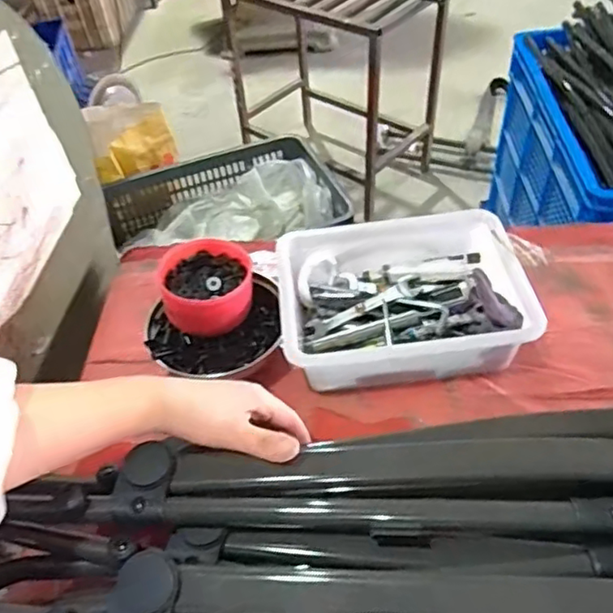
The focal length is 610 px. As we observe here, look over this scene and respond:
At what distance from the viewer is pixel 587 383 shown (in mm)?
595

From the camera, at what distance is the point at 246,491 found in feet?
1.46

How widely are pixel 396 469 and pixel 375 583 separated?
0.276ft

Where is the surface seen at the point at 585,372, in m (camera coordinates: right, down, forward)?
(0.276, 0.065, 0.606)

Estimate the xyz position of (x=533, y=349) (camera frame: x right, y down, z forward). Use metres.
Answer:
(0.231, 0.044, 0.625)

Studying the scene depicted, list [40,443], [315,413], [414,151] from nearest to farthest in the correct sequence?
[40,443]
[315,413]
[414,151]

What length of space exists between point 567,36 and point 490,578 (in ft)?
4.93

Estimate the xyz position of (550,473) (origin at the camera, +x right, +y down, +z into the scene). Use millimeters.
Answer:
(167, 114, 419)

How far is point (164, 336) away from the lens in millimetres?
622

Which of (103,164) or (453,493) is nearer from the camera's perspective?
(453,493)

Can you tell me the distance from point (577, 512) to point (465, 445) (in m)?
0.08

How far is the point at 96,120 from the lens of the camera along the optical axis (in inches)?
67.99

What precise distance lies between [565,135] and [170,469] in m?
1.21

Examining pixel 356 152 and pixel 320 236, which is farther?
pixel 356 152

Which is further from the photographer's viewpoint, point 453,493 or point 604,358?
point 604,358

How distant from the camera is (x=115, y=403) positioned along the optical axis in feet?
1.46

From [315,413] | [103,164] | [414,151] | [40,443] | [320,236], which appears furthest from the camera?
[414,151]

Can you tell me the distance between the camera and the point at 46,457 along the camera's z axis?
41.8cm

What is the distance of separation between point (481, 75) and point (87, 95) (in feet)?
5.20

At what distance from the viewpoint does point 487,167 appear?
7.326 ft

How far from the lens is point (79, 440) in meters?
0.43

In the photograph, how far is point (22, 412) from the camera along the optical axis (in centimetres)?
40.4

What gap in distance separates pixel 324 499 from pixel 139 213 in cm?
141.5
